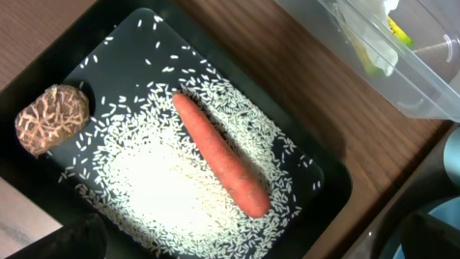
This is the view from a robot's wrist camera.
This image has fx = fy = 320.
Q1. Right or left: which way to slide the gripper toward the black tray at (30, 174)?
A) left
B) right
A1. A

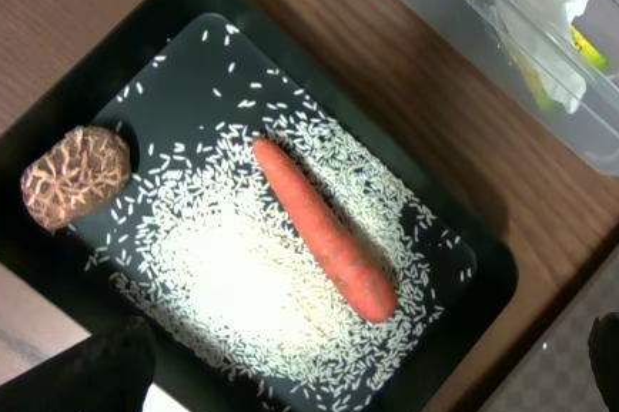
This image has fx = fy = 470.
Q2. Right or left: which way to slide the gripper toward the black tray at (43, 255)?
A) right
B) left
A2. B

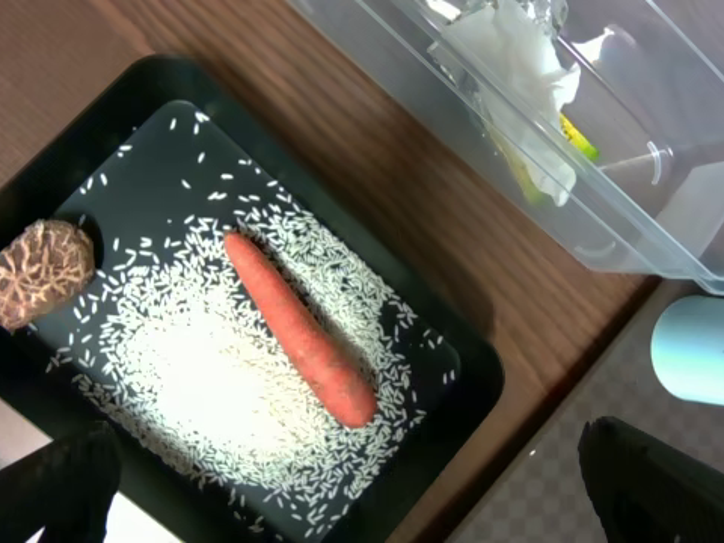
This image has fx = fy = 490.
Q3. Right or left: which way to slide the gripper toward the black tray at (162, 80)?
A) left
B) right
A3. A

